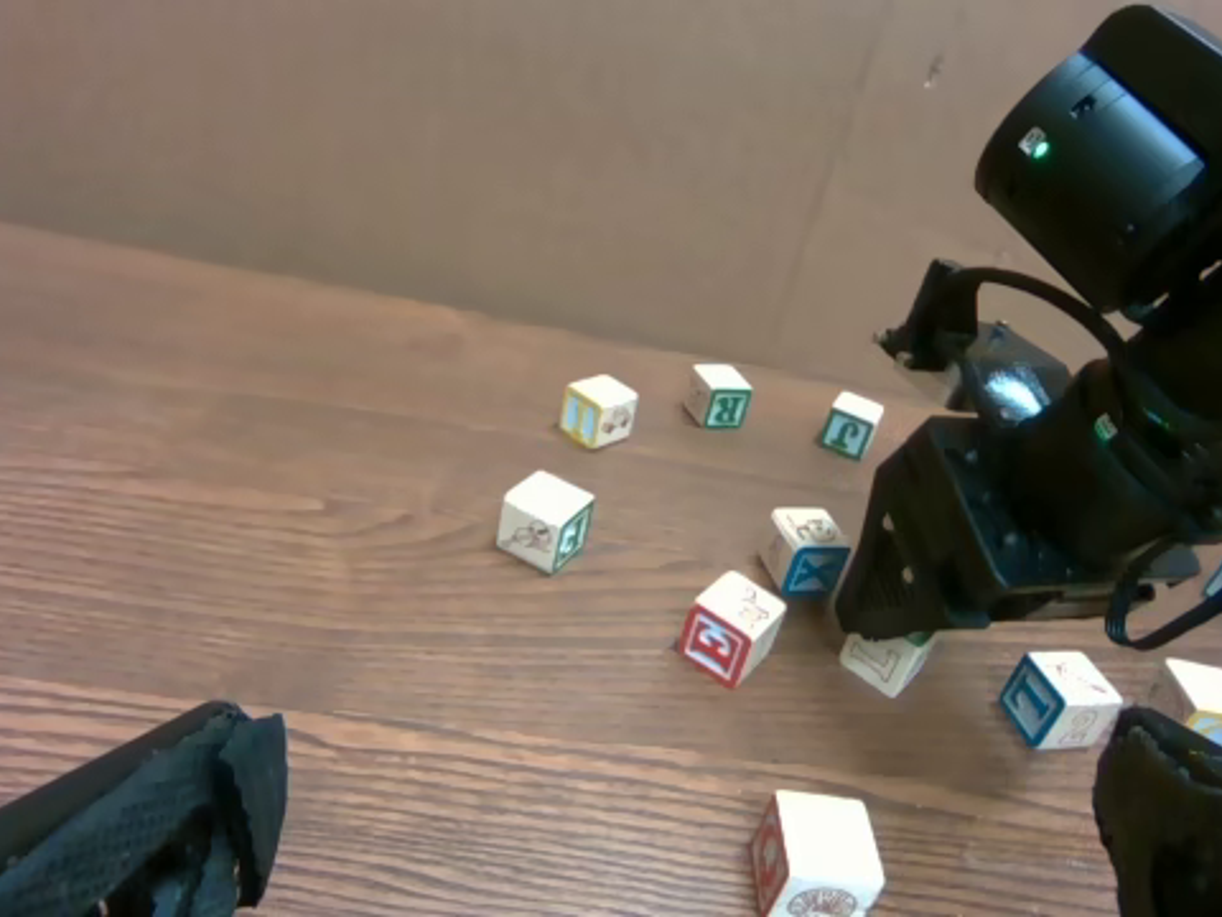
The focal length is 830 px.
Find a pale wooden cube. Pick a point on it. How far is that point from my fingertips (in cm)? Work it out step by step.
Where the fingertips would meet: pixel (653, 754), depth ≈ 9.5 cm
Pale wooden cube: pixel (543, 531), depth ≈ 36.1 cm
Ahead = object depth - fingertip depth = 36.1 - 9.5 = 26.6 cm
Right of the fingertips ≈ -5.1 cm
Down from the fingertips ≈ -0.3 cm
Total distance = √(ahead² + right² + down²) = √(26.6² + (-5.1)² + (-0.3)²) = 27.1 cm
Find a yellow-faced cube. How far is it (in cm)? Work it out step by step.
Position in the image: (599, 398)
Edge pixels: (591, 447), (605, 375)
Apparent size = √((605 - 591)² + (447 - 375)²) = 73 px
Physical size ≈ 4.2 cm
Distance = focal length × physical size / apparent size = 830 × 4.2 / 73 = 47.8 cm
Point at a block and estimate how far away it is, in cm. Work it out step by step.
Position in the image: (1057, 699)
Edge pixels: (1021, 731), (1094, 668)
Apparent size = √((1094 - 1021)² + (731 - 668)²) = 96 px
Physical size ≈ 4.2 cm
Distance = focal length × physical size / apparent size = 830 × 4.2 / 96 = 36.3 cm
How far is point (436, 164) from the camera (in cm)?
56.3
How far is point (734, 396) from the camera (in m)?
0.517
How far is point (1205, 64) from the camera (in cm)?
21.2
